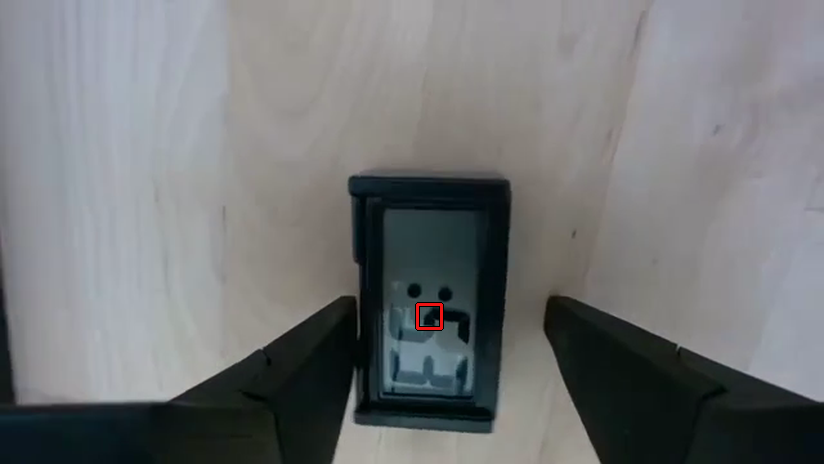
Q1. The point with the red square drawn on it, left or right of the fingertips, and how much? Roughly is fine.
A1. Left: 7 mm

